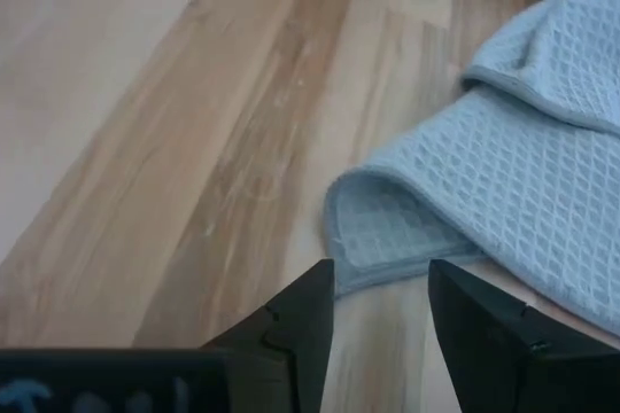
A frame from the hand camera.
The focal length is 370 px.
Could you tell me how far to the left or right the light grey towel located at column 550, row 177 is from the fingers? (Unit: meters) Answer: Right by 0.078 m
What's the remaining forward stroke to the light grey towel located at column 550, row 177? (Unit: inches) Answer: 2.4 in
